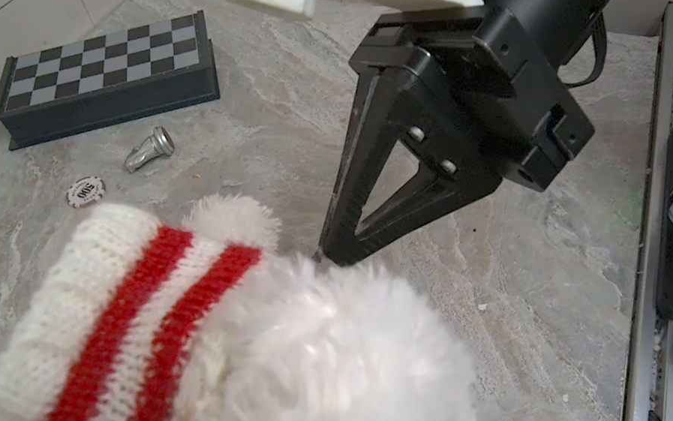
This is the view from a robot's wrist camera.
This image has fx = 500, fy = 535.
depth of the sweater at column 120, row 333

roughly 96 millimetres

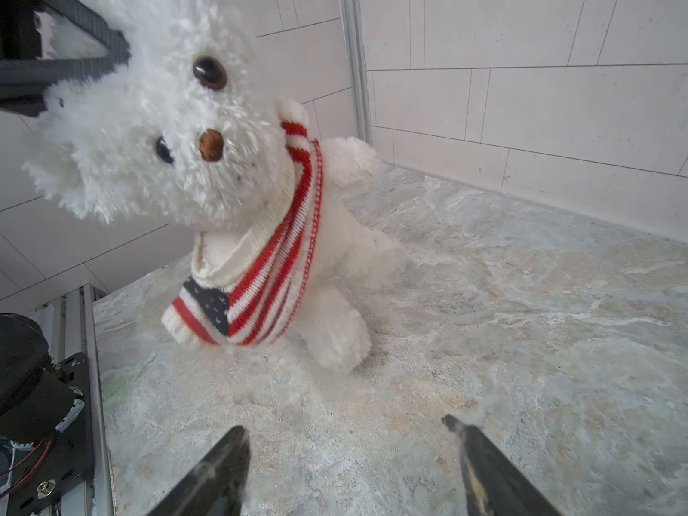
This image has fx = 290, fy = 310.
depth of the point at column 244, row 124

roughly 165 millimetres

